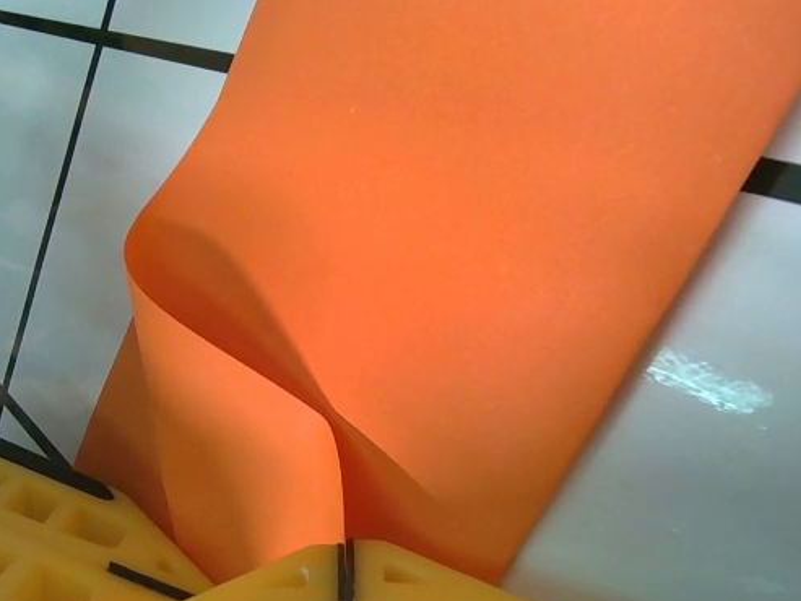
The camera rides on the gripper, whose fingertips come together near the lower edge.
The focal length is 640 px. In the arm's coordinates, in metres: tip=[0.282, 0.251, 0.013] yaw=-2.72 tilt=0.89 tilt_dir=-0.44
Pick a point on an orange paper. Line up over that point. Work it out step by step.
Orange paper: at (462, 169)
Where the gripper would land: (368, 574)
Gap right in the picture ~ 0.022 m
Gap up in the picture ~ 0.058 m
Picture right, in the arm's axes = (cos(yaw), sin(yaw)) = (cos(-2.72), sin(-2.72)) = (-0.912, -0.409)
Picture up, in the arm's axes = (-sin(yaw), cos(yaw)) = (0.409, -0.912)
Move = gap right * picture right + gap up * picture up = 0.022 * (-0.912, -0.409) + 0.058 * (0.409, -0.912) = (0.004, -0.062) m
New position = tip + move = (0.282, 0.251) + (0.004, -0.062) = (0.286, 0.189) m
Length of the move = sqrt(0.004**2 + (-0.062)**2) = 0.062 m
Already lined up (within 0.02 m)? 0.062 >= 0.02, so no
